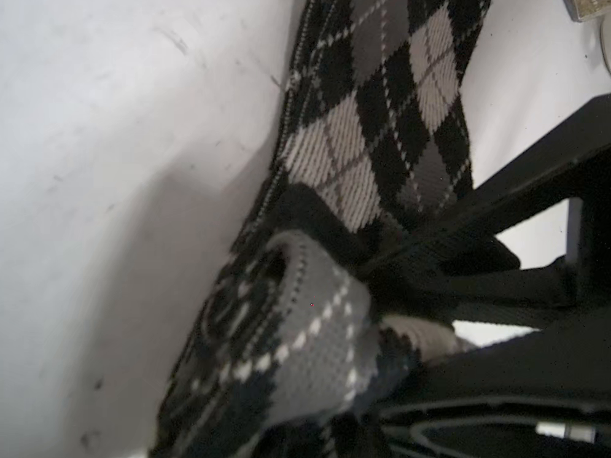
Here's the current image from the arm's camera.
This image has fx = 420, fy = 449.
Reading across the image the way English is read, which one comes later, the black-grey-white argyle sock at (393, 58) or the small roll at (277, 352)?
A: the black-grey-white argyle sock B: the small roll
A: the black-grey-white argyle sock
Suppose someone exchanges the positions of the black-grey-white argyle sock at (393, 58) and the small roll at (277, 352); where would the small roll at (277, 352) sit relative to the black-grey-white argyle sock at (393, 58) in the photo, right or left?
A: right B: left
A: right
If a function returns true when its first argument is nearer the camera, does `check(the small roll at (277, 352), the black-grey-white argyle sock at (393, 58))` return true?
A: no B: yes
B: yes
